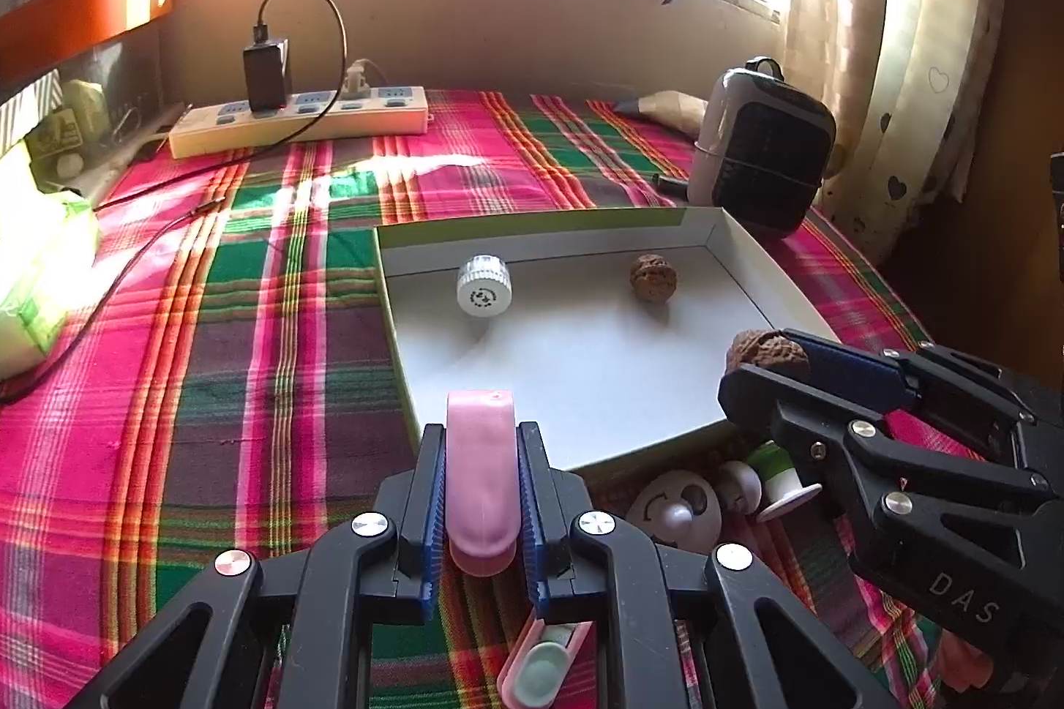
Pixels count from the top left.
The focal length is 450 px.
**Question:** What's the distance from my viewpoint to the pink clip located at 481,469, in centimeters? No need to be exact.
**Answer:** 10 centimeters

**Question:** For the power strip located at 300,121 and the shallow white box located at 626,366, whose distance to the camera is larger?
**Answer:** the power strip

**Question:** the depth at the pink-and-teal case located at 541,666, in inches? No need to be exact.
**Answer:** 4 inches

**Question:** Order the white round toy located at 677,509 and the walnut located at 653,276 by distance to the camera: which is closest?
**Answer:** the white round toy

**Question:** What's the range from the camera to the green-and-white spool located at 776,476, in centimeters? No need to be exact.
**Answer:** 16 centimeters

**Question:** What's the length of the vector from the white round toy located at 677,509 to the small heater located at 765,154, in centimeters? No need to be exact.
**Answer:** 28 centimeters

